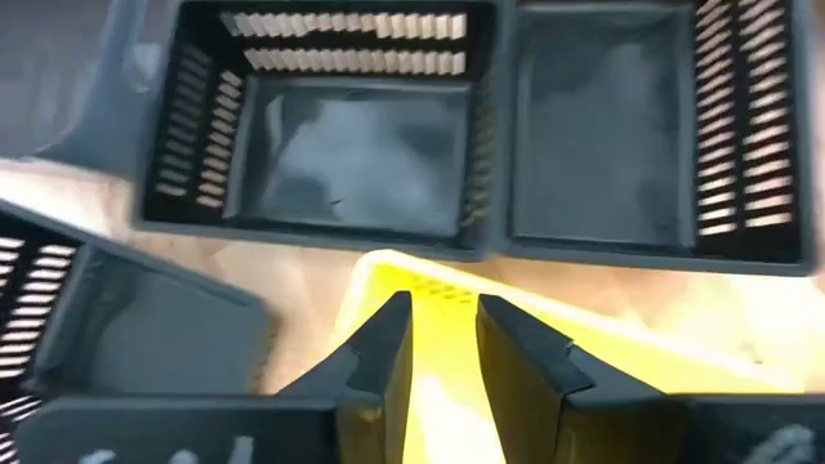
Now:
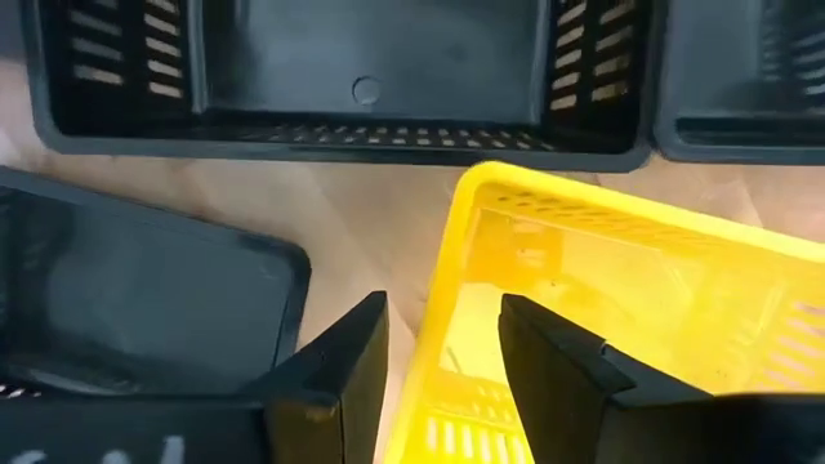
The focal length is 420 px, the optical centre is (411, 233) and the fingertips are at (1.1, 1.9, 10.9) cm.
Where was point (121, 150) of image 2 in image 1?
[174, 230]
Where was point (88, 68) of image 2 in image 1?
[164, 187]
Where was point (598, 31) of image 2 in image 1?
[475, 174]
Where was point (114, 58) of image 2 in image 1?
[181, 181]
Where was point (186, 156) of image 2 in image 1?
[217, 237]
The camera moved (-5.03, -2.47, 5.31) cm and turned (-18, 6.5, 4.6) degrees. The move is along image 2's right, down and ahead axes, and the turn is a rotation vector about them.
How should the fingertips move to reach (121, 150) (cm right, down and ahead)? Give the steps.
Same point in image 1: (174, 230)
Lens distortion: small
With the camera's turn undone = (174, 230) rotated by (18, -6.5, -4.6) degrees = (88, 112)
Shift in y = 112 − 150 = -38 px
Pixels from centre = 112 − 233 = -121 px
Depth = (focal length × move down − pixels from centre × move ahead) ÷ shift = (420 × (-2.47) − (-121) × 5.31) ÷ (-38) = (-1037.4 − (-642.51)) ÷ (-38) = -394.89 ÷ (-38) = 10.4 cm
Right of the camera = (x − centre x) × depth ÷ focal length = (121 − 411) × 10.4 ÷ 420 = -7.2 cm
Down from the camera = (y − centre y) × depth ÷ focal length = (150 − 233) × 10.4 ÷ 420 = -2.1 cm
Offset = (right, down, depth) − fingertips = (-7.2, -2.1, 10.4) − (1.1, 1.9, 10.9) = (-8.3, -4.0, -0.5) cm
Would closing now pinch that exact spot? no
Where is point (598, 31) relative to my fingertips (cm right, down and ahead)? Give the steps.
Same point in image 1: (475, 174)
Lens distortion: small
With the camera's turn undone = (475, 174) rotated by (18, -6.5, -4.6) degrees = (420, 26)
Shift in x = 420 − 598 = -178 px
Pixels from centre = 420 − 411 = 9 px
Depth = (focal length × move right − pixels from centre × move ahead) ÷ shift = (420 × (-5.03) − 9 × 5.31) ÷ (-178) = (-2112.6 − 47.79) ÷ (-178) = -2160.39 ÷ (-178) = 12.1 cm
Right of the camera = (x − centre x) × depth ÷ focal length = (598 − 411) × 12.1 ÷ 420 = 5.4 cm
Down from the camera = (y − centre y) × depth ÷ focal length = (31 − 233) × 12.1 ÷ 420 = -5.8 cm
Offset = (right, down, depth) − fingertips = (5.4, -5.8, 12.1) − (1.1, 1.9, 10.9) = (4.3, -7.7, 1.2) cm
Would closing now pinch that exact spot? no
